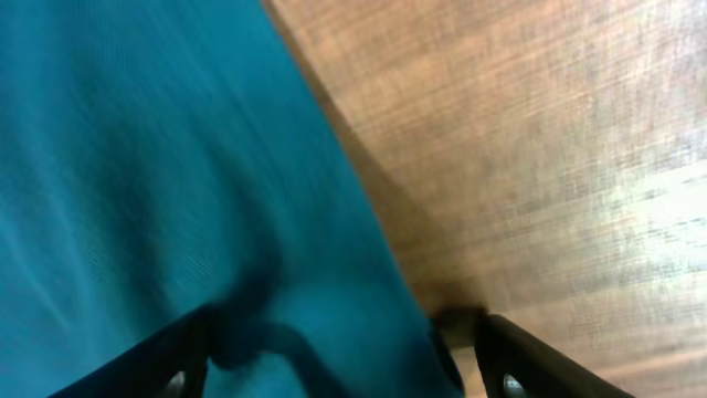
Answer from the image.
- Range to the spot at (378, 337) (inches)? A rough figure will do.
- It's 4 in away.
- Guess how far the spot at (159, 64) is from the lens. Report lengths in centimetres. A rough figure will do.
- About 8 cm from the camera.
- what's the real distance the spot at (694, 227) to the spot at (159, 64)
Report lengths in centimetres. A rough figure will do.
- About 13 cm apart.
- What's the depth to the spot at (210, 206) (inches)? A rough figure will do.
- Close to 4 in.
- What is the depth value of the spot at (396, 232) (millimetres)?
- The camera is 94 mm from the spot at (396, 232).
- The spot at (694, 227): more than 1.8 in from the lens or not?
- yep
